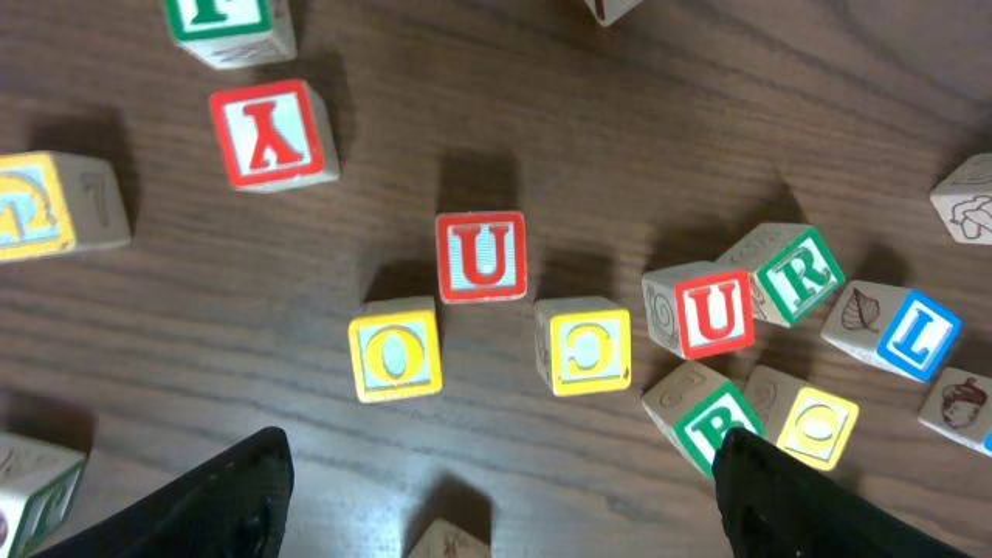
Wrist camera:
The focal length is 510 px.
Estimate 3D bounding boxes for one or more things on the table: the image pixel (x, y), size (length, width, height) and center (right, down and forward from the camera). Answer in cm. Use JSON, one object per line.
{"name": "wooden letter block", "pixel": [583, 344], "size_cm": [3.5, 3.3, 3.1], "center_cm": [3.1, 2.3, 19.9]}
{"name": "wooden letter block", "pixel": [695, 310], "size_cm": [3.4, 3.3, 3.1], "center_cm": [7.9, 1.0, 20.4]}

